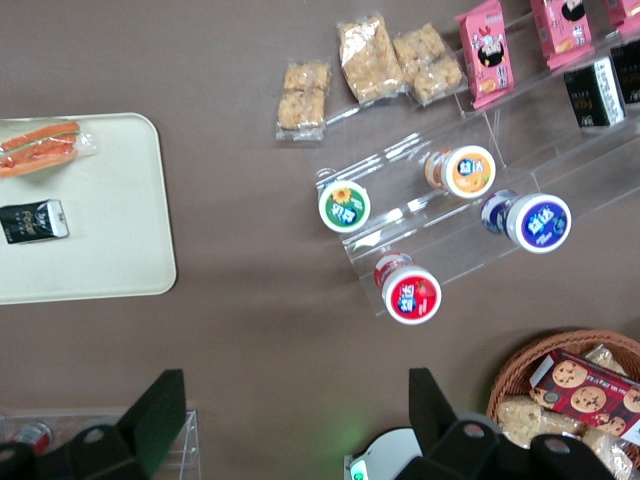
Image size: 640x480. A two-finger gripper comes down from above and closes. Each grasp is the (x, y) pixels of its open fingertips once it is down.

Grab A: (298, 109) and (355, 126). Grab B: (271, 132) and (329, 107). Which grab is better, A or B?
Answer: B

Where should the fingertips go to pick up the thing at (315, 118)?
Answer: [[275, 96], [333, 104]]

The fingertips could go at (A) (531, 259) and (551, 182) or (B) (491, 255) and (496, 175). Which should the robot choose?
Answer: A

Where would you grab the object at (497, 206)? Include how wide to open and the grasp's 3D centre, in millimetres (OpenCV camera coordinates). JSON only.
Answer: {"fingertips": [[514, 255], [538, 183]], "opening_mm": 76, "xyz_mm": [205, -21, 390]}

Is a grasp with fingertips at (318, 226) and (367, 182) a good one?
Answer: Yes

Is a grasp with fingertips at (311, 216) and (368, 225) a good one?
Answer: Yes

